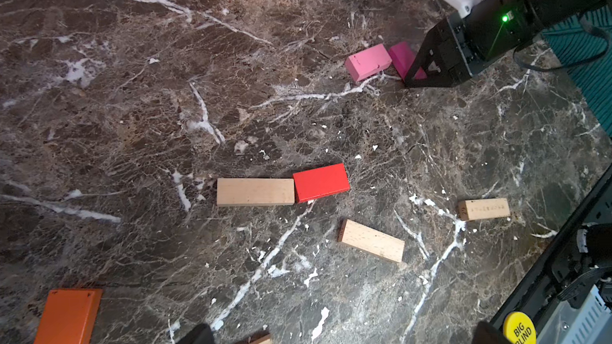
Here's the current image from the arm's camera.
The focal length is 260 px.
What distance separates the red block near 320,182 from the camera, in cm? Approximately 29 cm.
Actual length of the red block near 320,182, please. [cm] Approximately 6 cm.
